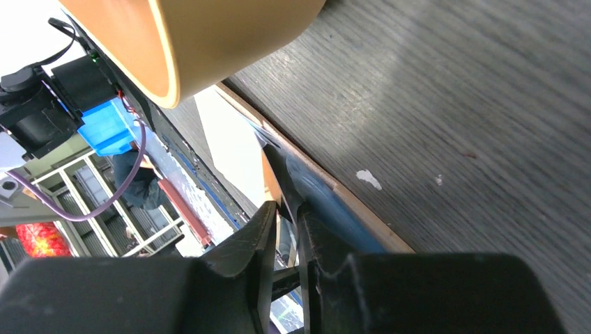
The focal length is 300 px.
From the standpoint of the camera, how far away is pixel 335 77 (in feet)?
0.280

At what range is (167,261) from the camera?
0.034 m

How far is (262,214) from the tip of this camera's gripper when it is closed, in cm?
3.0

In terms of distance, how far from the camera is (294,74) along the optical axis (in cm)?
10.0

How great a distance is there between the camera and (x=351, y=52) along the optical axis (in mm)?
76

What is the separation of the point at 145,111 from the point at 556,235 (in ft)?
1.336

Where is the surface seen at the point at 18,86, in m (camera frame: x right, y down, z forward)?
(-0.306, -0.094, 0.334)

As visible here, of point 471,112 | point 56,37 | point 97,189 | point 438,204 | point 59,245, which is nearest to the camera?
point 471,112

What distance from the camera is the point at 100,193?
3817 millimetres

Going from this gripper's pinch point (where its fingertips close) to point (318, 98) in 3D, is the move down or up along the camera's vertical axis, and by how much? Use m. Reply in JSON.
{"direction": "up", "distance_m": 0.041}

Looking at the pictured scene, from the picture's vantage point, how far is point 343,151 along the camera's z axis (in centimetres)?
10.3

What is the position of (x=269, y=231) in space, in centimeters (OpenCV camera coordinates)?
(-0.8, 2.3, 11.3)

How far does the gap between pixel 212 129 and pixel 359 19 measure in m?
0.148

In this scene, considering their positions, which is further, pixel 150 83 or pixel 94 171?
pixel 94 171

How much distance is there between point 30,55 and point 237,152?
665 mm

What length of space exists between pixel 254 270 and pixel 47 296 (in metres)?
0.046

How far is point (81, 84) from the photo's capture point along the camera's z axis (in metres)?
0.380

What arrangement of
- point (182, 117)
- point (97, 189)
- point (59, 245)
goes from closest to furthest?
point (182, 117), point (59, 245), point (97, 189)

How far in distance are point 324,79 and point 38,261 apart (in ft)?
0.253

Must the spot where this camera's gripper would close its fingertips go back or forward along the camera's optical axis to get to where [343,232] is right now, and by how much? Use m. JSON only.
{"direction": "back", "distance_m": 0.020}

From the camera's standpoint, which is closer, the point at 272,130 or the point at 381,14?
the point at 381,14

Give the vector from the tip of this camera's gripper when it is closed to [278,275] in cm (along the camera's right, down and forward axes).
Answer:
(-0.4, 3.5, 0.3)

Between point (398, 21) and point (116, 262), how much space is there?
6.5cm

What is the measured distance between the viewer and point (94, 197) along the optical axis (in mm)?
3789

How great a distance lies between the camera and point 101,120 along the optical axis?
0.805 m

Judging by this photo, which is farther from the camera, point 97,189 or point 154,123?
point 97,189

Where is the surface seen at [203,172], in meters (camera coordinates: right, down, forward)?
(-0.098, 0.002, 0.337)
